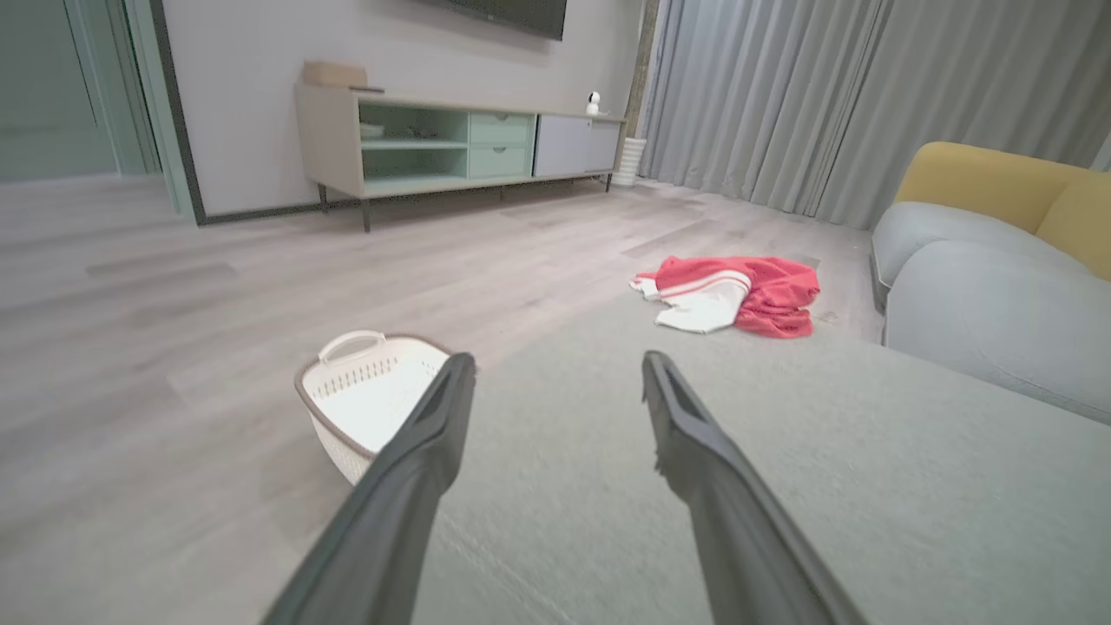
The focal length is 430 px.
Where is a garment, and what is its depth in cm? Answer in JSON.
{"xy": [746, 292], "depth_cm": 47.7}
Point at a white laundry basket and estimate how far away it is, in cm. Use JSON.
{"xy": [360, 387], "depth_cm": 73.6}
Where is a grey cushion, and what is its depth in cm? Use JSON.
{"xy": [1004, 318], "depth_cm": 69.5}
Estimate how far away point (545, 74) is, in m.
2.616
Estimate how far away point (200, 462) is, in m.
0.665
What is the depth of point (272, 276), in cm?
127.5
